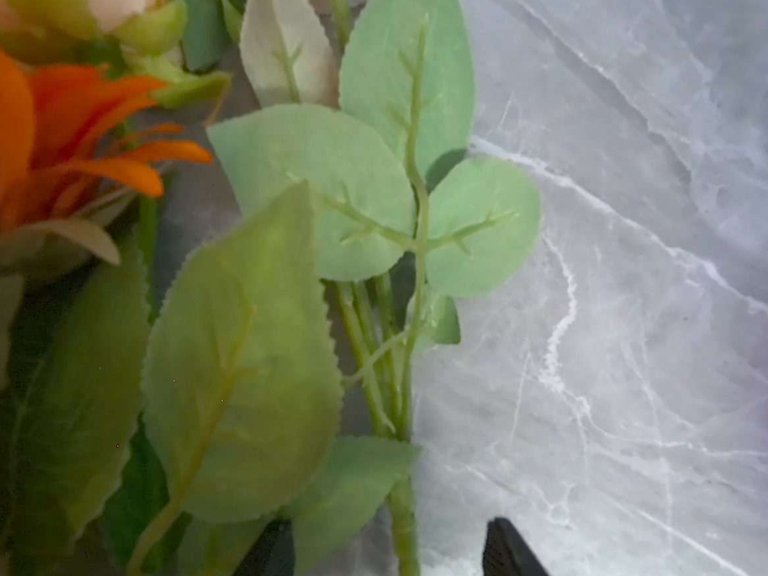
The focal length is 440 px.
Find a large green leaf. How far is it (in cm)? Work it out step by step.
Position in the image: (284, 145)
Endpoints: (243, 116), (404, 251)
Span in the image = √((404 − 243)² + (251 − 116)²) = 210 px
True span ≈ 4.1 cm
Distance = focal length × true span ÷ span in the image = 440 × 4.1 ÷ 210 = 8.6 cm
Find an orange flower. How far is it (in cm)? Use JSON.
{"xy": [30, 123], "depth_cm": 6.6}
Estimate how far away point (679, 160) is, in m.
0.142
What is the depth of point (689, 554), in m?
0.126
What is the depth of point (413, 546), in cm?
11.2
